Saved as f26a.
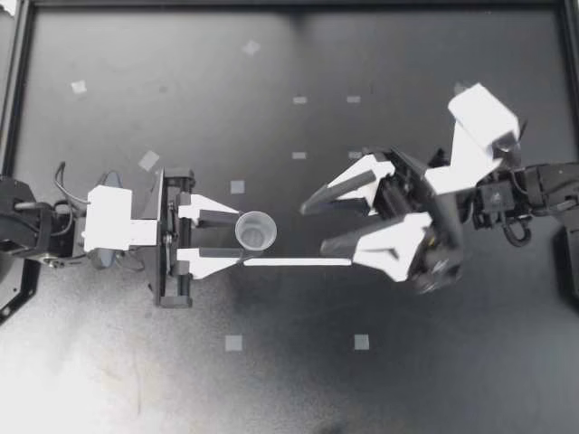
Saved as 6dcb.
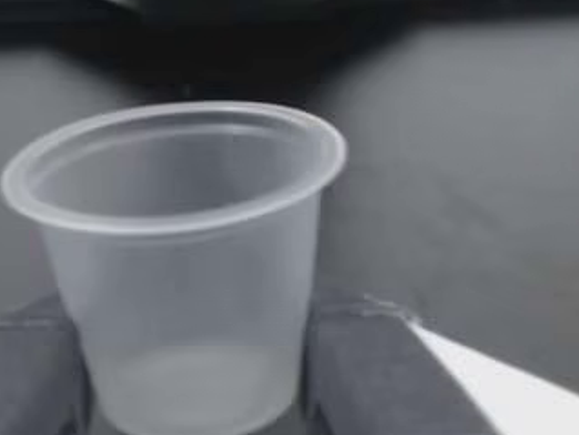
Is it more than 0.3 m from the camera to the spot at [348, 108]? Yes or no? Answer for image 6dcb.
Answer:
yes
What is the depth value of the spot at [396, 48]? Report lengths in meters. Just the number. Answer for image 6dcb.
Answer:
0.568
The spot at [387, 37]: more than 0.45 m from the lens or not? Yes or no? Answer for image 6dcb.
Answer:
yes
